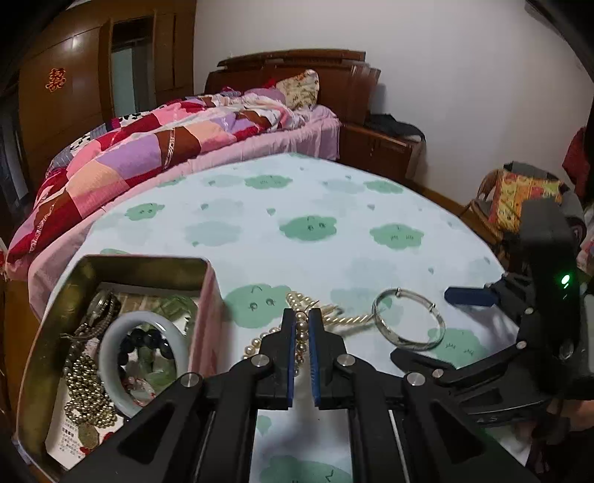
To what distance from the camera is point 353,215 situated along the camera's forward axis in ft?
0.92

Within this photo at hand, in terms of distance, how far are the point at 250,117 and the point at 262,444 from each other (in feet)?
4.26

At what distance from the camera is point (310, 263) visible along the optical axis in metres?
0.22

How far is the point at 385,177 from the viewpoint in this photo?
1.40 metres

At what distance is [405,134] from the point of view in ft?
4.10

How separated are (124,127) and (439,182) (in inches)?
82.75

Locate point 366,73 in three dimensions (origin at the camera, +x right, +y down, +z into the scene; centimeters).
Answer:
(48.4, -131.1, 119.4)

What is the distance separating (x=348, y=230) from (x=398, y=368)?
16.2 cm

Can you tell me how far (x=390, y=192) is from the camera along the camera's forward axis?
32.6cm

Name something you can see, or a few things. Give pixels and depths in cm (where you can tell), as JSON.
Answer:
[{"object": "worktop", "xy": [334, 208], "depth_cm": 28.8}, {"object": "tin", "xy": [208, 297], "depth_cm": 13.8}, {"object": "bangle", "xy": [408, 321]}, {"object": "pearls", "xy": [297, 301], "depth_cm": 15.3}, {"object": "bed", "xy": [186, 141], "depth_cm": 75.9}]

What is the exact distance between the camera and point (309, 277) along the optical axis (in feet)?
0.69

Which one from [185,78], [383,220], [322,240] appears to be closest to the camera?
[322,240]

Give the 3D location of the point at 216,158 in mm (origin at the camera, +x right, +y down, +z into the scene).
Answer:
(-339, -401, 837)

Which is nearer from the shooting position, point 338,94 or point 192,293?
point 192,293

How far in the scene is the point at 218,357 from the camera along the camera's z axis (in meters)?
0.15

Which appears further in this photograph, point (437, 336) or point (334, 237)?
point (334, 237)

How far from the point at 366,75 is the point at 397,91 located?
0.899 ft

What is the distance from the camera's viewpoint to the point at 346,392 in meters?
0.07
